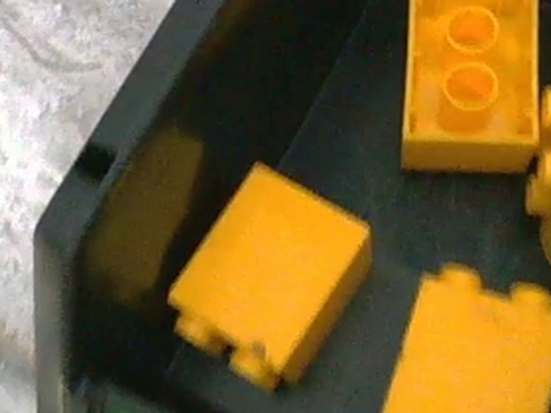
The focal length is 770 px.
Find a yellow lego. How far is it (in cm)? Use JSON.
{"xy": [473, 69], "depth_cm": 19.0}
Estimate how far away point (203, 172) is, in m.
0.17
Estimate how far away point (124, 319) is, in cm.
16.9
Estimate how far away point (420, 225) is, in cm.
20.5
